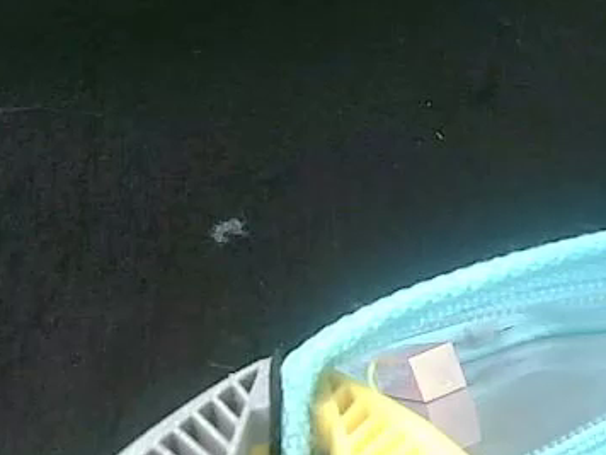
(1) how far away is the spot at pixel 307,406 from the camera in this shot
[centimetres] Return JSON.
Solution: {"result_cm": 13.2}
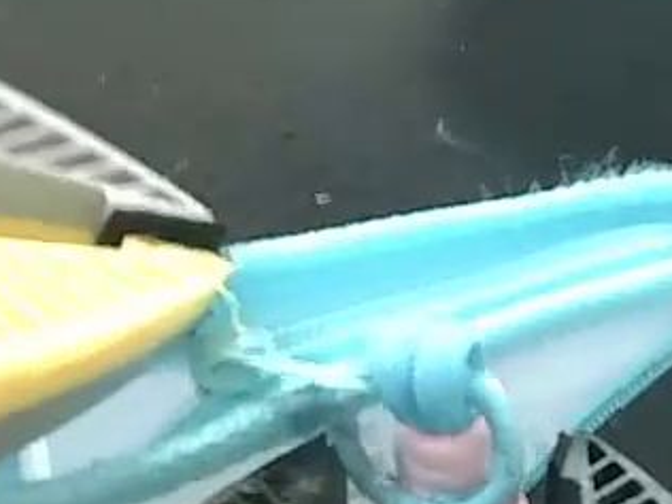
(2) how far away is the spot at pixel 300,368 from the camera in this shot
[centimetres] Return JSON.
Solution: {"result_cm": 12.4}
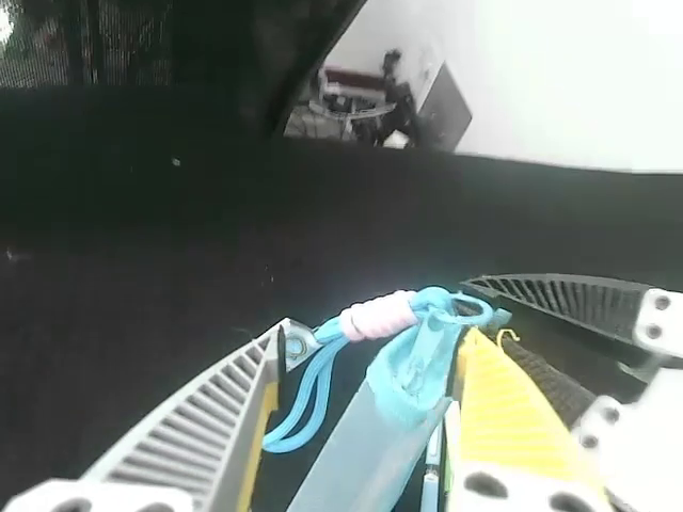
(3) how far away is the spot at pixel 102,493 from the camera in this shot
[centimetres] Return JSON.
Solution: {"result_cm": 7.1}
